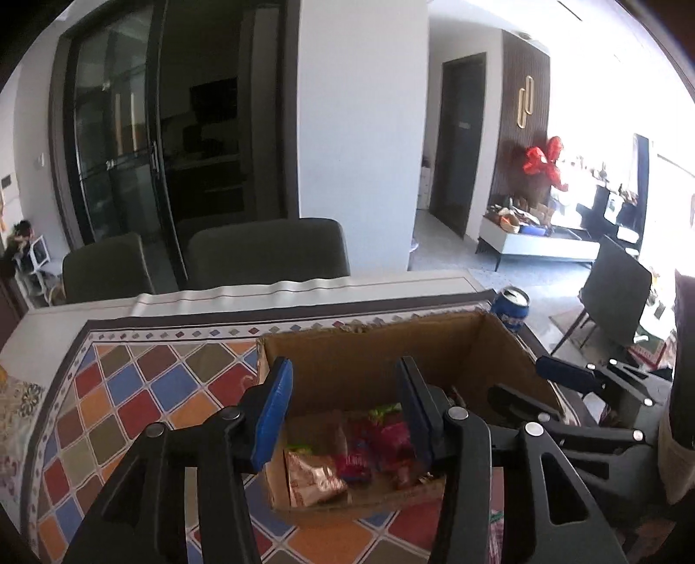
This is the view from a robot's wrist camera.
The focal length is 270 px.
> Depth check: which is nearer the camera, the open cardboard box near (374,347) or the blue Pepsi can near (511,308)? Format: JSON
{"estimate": "open cardboard box"}
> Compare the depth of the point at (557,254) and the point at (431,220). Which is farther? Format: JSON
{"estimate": "point at (431,220)"}
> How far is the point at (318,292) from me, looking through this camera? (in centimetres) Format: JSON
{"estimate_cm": 53.7}
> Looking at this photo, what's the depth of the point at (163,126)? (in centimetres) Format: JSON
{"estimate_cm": 220.5}
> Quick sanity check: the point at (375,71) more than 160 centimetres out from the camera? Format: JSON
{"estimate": false}
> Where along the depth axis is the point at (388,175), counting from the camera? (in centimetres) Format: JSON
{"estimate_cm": 119.1}
